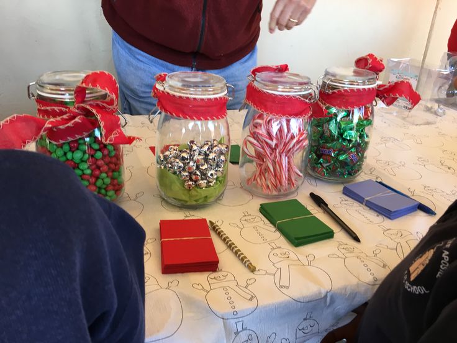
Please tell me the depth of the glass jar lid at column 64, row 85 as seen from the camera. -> 94.8 centimeters
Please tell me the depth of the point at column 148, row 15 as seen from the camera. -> 139.3 centimeters
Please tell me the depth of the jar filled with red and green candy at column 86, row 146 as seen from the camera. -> 94.9 centimeters
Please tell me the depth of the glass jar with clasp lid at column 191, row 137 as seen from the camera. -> 102.6 centimeters
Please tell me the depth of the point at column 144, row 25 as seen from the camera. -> 141.2 centimeters
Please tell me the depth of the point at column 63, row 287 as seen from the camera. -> 58.6 centimeters
